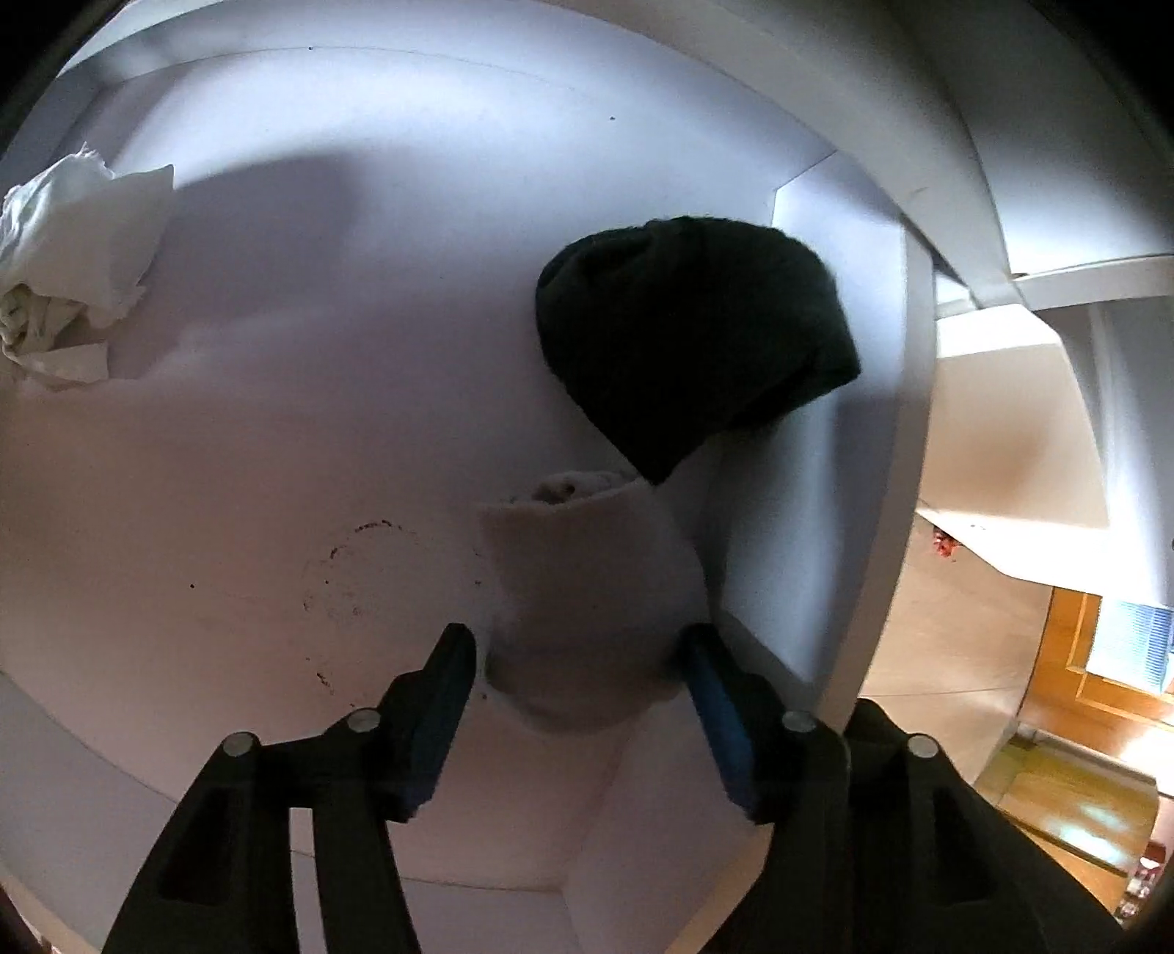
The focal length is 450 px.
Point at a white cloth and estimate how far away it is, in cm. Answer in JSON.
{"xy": [601, 581], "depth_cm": 10.3}
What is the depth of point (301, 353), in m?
0.119
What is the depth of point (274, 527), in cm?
12.2
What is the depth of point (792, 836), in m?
0.045
